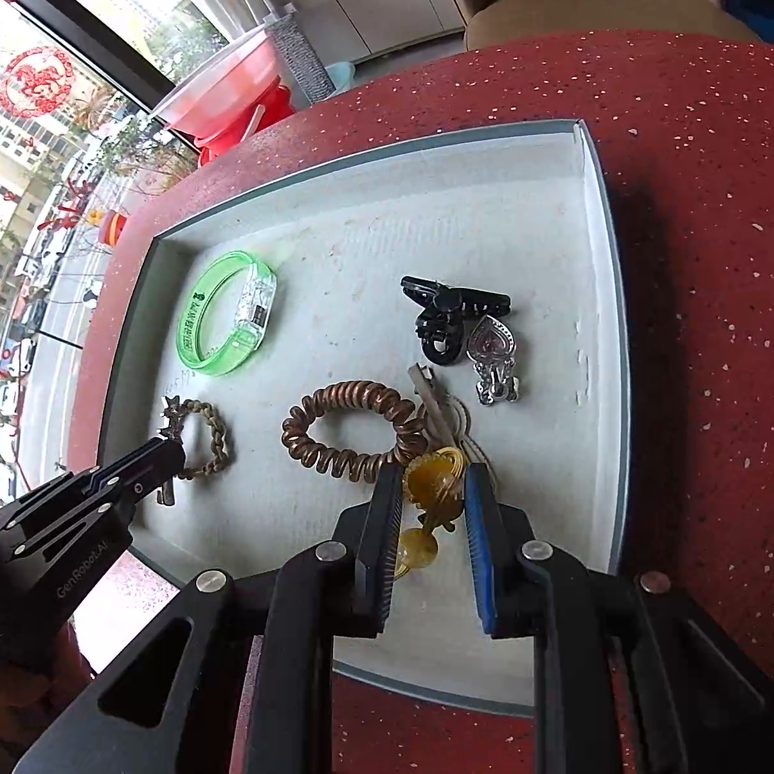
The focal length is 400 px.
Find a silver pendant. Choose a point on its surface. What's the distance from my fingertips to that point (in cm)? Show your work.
Where the fingertips would meet: at (434, 485), depth ~ 12.9 cm
Silver pendant: at (493, 357), depth ~ 14.4 cm
Forward = object depth - fingertip depth = 14.4 - 12.9 = 1.5 cm
Right of the fingertips ~ 2.2 cm
Down from the fingertips ~ -4.4 cm
Distance = sqrt(forward**2 + right**2 + down**2) = sqrt(1.5**2 + 2.2**2 + (-4.4)**2) = 5.1 cm
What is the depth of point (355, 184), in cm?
18.2
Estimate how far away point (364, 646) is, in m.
0.136
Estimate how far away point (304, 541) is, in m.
0.158
